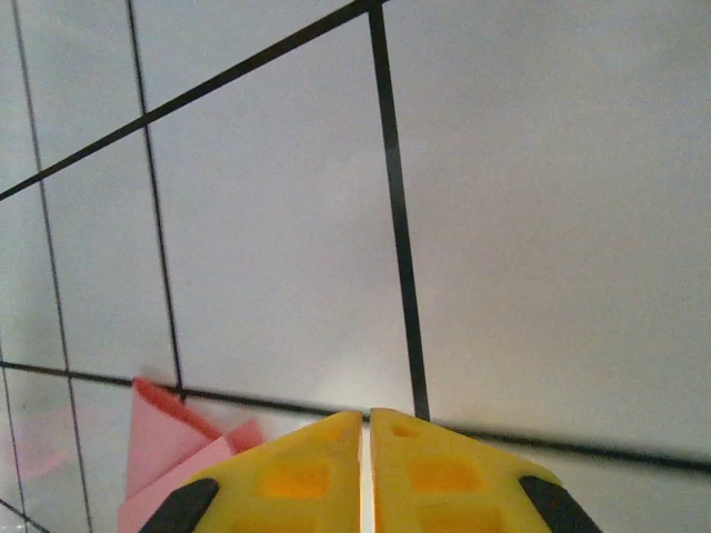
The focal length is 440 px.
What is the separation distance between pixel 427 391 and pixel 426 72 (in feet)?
0.234

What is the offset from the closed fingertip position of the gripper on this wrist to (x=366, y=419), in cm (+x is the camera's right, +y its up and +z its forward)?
(0.1, -0.3, 1.8)

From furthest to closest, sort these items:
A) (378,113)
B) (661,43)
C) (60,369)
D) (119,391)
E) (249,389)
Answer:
(60,369) → (119,391) → (249,389) → (378,113) → (661,43)

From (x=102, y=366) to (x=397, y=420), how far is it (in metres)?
0.167

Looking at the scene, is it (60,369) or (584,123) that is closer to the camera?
(584,123)

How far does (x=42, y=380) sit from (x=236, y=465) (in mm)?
235

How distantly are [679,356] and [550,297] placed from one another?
0.88 inches

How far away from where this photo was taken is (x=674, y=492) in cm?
7.6

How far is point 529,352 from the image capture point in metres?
0.088

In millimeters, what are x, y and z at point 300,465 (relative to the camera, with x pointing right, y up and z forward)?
(-9, -31, 70)

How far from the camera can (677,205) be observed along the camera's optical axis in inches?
2.82

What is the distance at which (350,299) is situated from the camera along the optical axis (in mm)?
112

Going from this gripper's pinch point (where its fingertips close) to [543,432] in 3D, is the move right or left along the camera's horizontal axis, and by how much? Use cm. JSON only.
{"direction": "right", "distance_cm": 3.6}

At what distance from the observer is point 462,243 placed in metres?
0.094

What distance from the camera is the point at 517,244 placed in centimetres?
8.7

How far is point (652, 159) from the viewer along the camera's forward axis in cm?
7.3

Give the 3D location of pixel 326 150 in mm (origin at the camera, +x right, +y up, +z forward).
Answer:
(-7, 31, 112)

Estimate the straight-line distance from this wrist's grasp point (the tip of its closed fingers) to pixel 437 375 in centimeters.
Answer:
2.1

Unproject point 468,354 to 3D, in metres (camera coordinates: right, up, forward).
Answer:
(0.025, -0.018, 0.095)

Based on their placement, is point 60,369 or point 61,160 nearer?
point 61,160

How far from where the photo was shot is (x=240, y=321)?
0.453ft

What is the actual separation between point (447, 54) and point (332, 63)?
0.101 ft

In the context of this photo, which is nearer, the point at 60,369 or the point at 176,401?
the point at 176,401

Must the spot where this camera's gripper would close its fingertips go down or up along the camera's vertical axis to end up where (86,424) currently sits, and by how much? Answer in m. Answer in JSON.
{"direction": "down", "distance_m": 0.041}

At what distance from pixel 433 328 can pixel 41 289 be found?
8.84 inches

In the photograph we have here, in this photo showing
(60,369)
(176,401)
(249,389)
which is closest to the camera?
(249,389)

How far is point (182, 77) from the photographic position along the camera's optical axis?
5.63 inches
